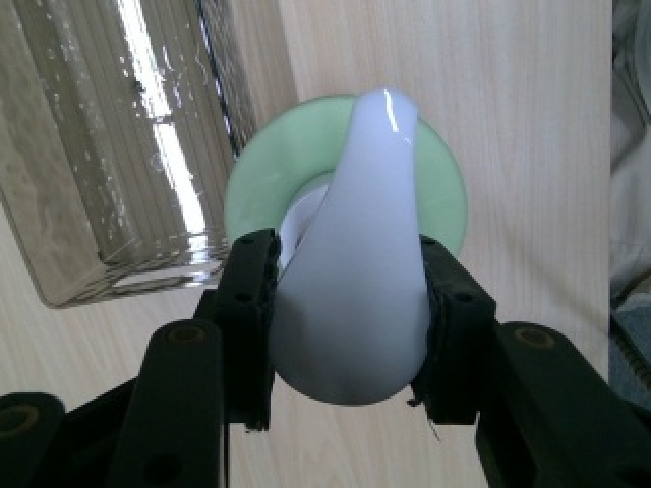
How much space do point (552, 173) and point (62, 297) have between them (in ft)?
1.160

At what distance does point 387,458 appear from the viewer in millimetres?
408

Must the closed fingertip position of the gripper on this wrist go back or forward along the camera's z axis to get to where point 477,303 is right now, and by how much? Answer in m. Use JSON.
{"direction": "back", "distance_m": 0.035}

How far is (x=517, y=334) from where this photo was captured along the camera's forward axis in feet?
0.245

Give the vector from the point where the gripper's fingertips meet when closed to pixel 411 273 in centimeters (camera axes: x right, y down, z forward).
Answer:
(1.5, -0.2, -2.5)

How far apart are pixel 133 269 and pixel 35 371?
173 millimetres

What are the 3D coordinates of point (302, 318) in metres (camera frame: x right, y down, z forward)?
(-0.005, 0.015, 0.087)

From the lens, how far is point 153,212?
340mm

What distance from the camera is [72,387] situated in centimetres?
39.7

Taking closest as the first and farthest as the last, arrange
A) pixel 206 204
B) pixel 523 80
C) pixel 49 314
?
pixel 523 80
pixel 206 204
pixel 49 314

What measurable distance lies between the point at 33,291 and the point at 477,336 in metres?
0.402

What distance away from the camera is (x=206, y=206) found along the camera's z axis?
1.107ft

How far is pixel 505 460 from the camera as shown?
0.227 feet

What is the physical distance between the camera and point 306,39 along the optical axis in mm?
300

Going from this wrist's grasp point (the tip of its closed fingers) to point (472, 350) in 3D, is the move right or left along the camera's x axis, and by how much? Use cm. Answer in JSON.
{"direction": "right", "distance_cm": 2.5}

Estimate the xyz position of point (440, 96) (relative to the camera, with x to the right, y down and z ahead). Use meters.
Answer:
(0.078, -0.102, 0.309)

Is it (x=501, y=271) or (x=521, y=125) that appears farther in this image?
(x=501, y=271)

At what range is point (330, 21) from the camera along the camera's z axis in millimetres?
296

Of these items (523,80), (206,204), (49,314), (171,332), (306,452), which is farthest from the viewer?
(306,452)

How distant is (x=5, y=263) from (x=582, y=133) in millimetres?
463

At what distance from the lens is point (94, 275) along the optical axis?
0.327 m

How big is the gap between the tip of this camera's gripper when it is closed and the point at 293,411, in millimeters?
317

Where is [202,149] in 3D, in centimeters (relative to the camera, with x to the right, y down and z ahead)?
(-9.2, -7.0, 32.3)

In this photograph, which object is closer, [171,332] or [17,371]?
[171,332]

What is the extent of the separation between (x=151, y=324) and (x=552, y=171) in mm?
337

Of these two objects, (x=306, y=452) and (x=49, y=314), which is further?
(x=306, y=452)

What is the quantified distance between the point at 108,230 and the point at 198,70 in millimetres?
146
